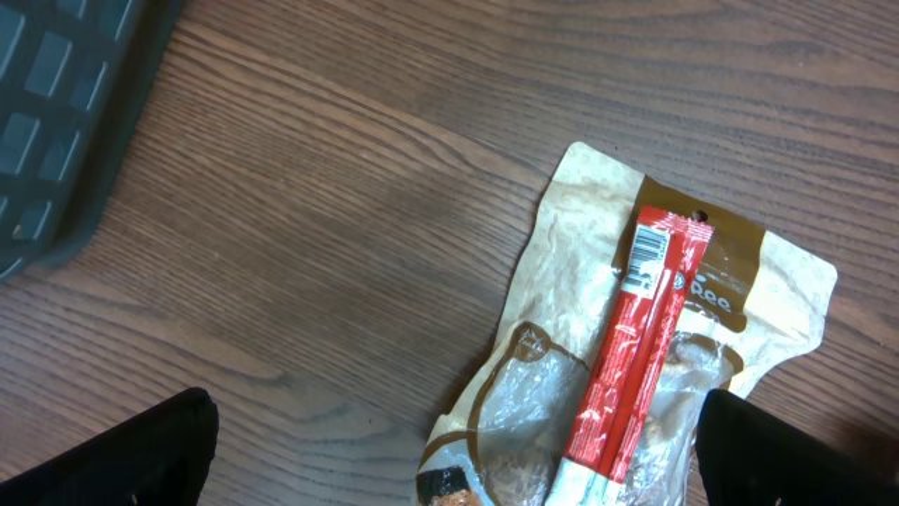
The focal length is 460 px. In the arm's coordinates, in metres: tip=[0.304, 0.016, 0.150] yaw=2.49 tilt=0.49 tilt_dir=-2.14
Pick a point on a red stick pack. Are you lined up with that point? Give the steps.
Red stick pack: pixel (672, 238)
Going straight down, the gripper lands at: (462, 324)
Gap right in the picture ≈ 0.099 m
Gap up in the picture ≈ 0.047 m
Picture right, in the arm's axes = (cos(yaw), sin(yaw)) = (cos(2.49), sin(2.49)) = (-0.795, 0.606)
Picture up, in the arm's axes = (-sin(yaw), cos(yaw)) = (-0.606, -0.795)
Move = gap right * picture right + gap up * picture up = 0.099 * (-0.795, 0.606) + 0.047 * (-0.606, -0.795) = (-0.107, 0.023) m
Goal = tip + move = (0.304, 0.016) + (-0.107, 0.023) = (0.197, 0.039) m
Distance to move = sqrt((-0.107)^2 + 0.023^2) = 0.109 m
Lined up (within 0.02 m)? 0.109 >= 0.02, so no
